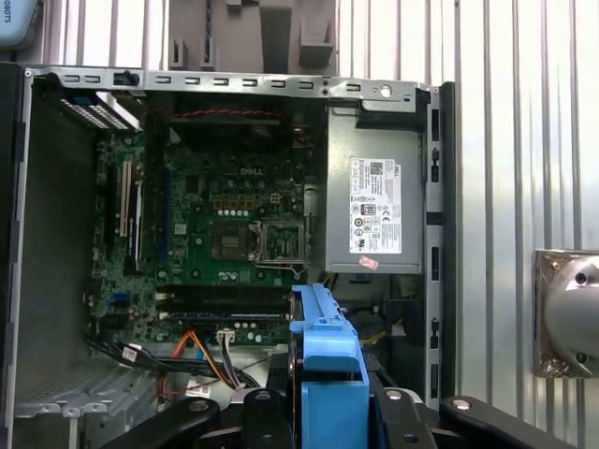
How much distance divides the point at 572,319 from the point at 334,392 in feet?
1.444

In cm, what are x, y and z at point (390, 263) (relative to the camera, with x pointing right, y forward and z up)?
(7.6, 30.1, -2.8)

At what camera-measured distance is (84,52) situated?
0.457 m

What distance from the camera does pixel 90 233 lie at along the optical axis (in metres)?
0.417

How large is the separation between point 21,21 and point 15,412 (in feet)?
1.364

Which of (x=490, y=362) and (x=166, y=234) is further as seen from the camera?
(x=490, y=362)

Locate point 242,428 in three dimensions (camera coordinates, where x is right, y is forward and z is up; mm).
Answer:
(-14, 96, -52)

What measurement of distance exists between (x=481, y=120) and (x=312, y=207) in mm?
254

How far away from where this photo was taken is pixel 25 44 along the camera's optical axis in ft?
1.442

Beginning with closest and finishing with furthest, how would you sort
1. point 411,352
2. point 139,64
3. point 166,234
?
1. point 411,352
2. point 166,234
3. point 139,64

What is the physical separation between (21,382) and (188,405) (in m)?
0.274

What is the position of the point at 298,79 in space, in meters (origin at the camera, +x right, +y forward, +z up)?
(0.001, 0.290, 0.116)

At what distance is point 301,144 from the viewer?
40.8 cm

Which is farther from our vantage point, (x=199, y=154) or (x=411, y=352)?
(x=199, y=154)

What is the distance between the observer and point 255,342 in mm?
427

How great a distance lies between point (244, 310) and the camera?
424mm

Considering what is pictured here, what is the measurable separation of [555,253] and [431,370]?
295 millimetres

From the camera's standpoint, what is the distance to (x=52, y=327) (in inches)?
13.60

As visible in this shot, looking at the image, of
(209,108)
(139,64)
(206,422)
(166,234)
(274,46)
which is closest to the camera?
(206,422)

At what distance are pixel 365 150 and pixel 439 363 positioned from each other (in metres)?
0.180

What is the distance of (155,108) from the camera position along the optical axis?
31.4 centimetres

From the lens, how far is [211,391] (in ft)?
1.278

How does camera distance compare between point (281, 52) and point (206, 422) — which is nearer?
point (206, 422)
